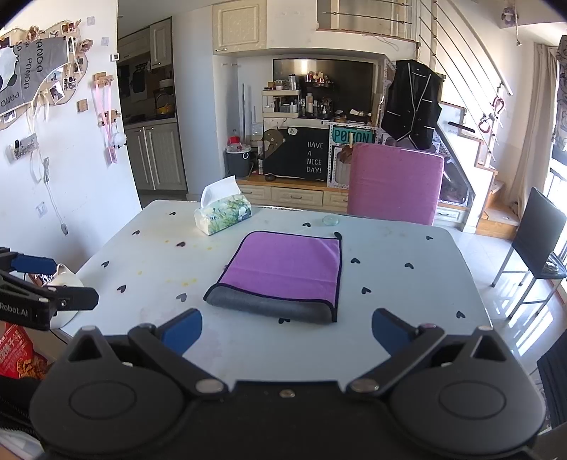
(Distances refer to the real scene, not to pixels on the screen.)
distance between the spot at column 220, row 355 and the spot at column 473, row 339:
48.7 cm.
camera range to the spot at column 386, row 268:
69.0 cm.
greater camera distance (the spot at column 158, row 43, the spot at column 220, row 355):
The spot at column 158, row 43.
more remote of the spot at column 358, row 178 and the spot at column 226, row 354:
The spot at column 358, row 178.
